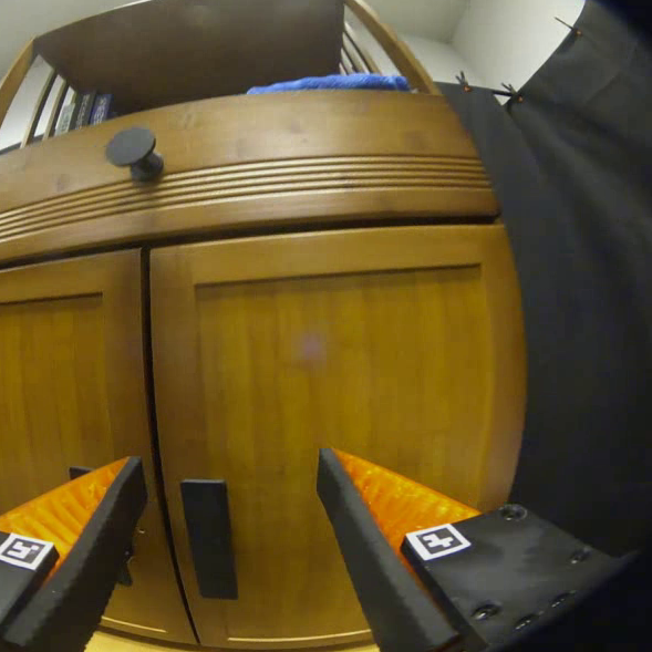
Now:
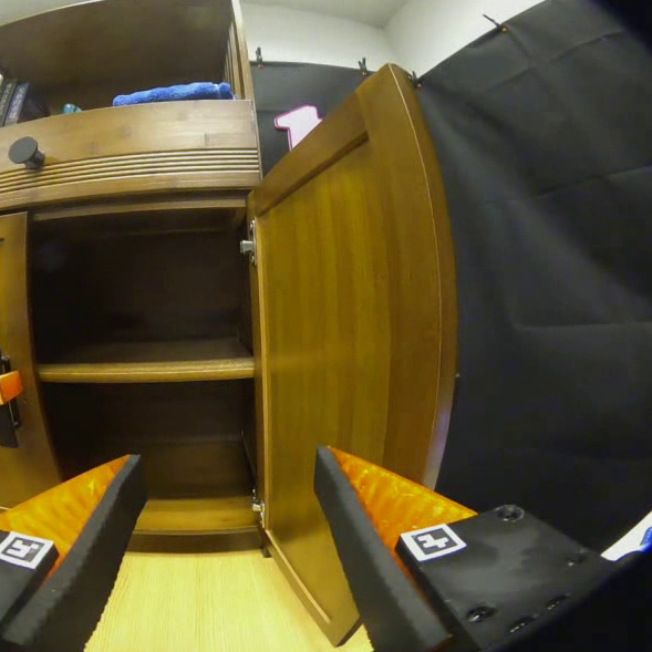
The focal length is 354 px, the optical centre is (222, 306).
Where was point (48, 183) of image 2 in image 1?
[170, 202]
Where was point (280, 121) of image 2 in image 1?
hidden
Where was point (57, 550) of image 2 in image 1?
on the gripper
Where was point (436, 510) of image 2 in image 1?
on the gripper
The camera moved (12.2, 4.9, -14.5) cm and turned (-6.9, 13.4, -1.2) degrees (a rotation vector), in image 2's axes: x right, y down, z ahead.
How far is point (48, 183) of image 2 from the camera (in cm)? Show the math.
Match in image 1: (170, 202)
Lens distortion: too large to triangulate
Depth ≈ 38.4 cm
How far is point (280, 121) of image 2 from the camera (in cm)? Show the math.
Match in image 1: hidden, so can't triangulate
Depth ≈ 87.5 cm
